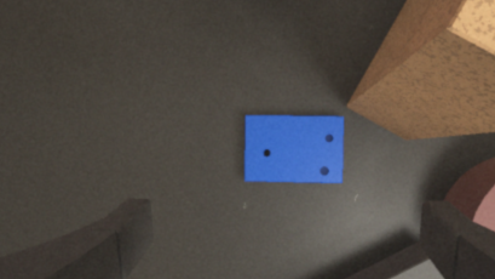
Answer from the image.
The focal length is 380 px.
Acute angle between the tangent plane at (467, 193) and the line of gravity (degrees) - 0°
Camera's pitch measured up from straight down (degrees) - 7°
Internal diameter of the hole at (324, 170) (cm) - 0.7 cm
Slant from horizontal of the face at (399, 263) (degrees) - 90°
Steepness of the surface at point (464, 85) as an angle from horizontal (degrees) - 90°
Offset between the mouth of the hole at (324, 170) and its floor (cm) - 0.6 cm
